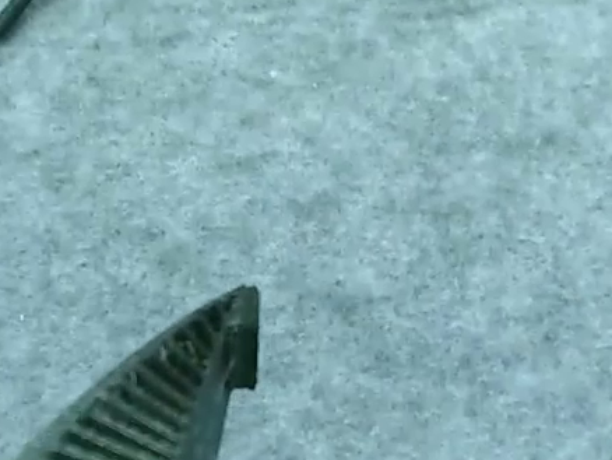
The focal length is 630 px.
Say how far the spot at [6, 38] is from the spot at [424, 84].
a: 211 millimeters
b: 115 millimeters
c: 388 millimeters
b
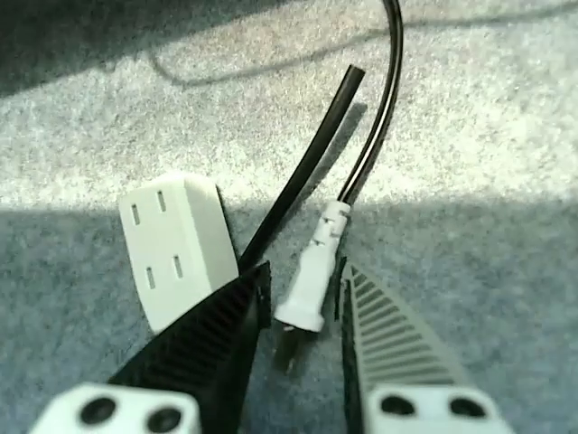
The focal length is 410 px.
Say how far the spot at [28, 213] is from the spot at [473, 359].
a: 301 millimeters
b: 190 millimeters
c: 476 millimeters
b
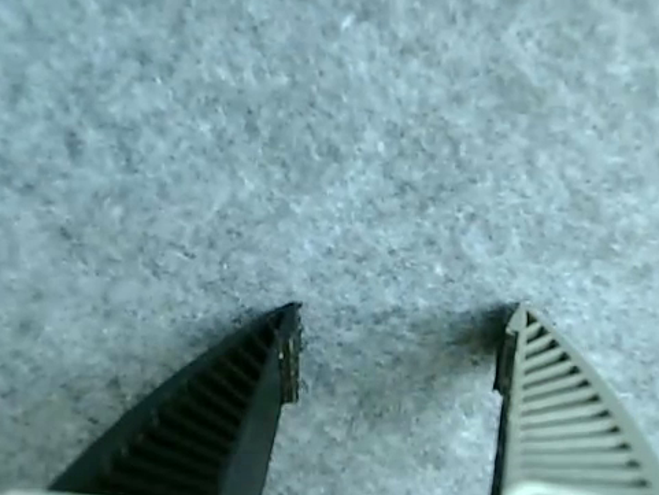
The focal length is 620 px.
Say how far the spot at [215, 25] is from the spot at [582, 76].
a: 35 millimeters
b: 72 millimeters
b
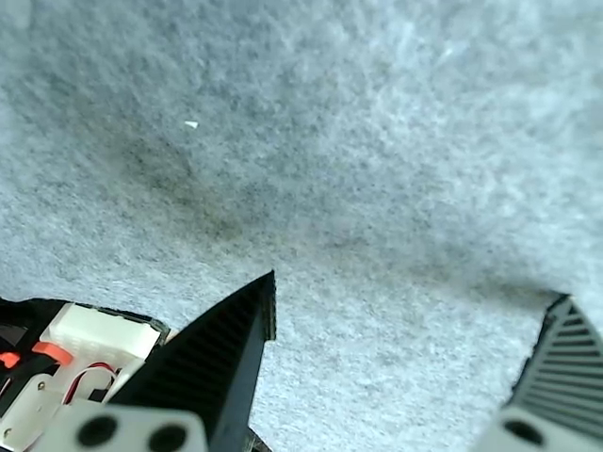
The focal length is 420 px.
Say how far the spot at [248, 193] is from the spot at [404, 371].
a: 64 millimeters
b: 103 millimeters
b
